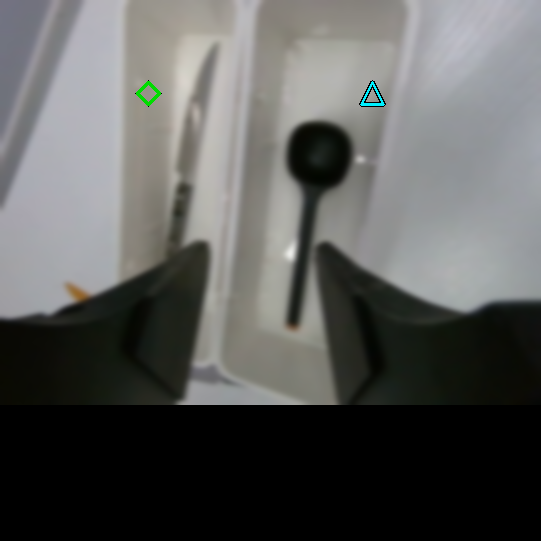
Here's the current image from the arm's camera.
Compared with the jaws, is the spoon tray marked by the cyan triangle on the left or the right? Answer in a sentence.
With respect to the fingers, the spoon tray marked by the cyan triangle is located on the right.
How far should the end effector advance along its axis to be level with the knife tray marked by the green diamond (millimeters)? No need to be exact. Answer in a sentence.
Counting only the direction the gripper points, the knife tray marked by the green diamond is ahead of the jaw tips by 152 mm.
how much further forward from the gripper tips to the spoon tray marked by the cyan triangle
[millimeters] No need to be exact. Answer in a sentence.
The forward distance from the fingertips along the gripper's pointing direction to the spoon tray marked by the cyan triangle is 130 mm.
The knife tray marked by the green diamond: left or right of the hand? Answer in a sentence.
The knife tray marked by the green diamond is positioned to the gripper's left.
